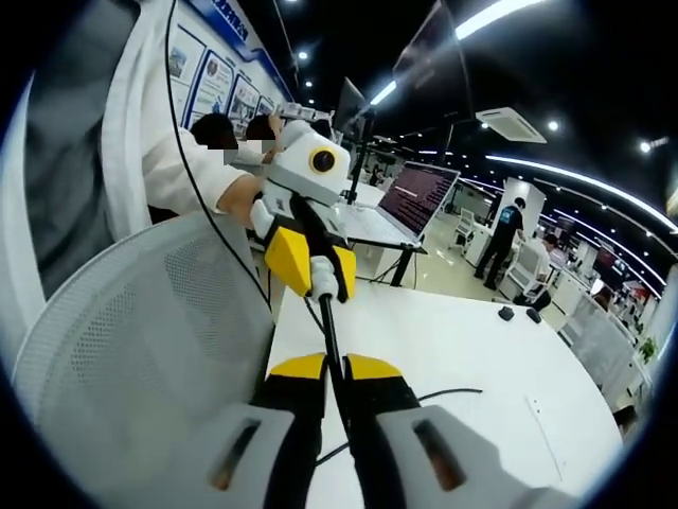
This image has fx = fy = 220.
<question>Report the depth value at pixel column 247, row 309. Answer in centimetres. Answer in JSON.</question>
<answer>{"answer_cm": 33.4}</answer>
<question>Pixel column 346, row 118 and pixel column 334, row 438: which is further from the camera? Answer in JSON.</question>
<answer>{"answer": "pixel column 346, row 118"}</answer>
<question>How much distance separates the camera from pixel column 407, row 293? Answer in centimetres. Answer in JSON.</question>
<answer>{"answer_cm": 66.6}</answer>
<question>Estimate the distance from the camera to pixel column 384, row 407. Answer in centimetres. Answer in JSON.</question>
<answer>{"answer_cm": 6.2}</answer>
<question>In this picture, how far from the camera is pixel column 188, row 230? Answer in centimetres. Answer in JSON.</question>
<answer>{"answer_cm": 22.6}</answer>
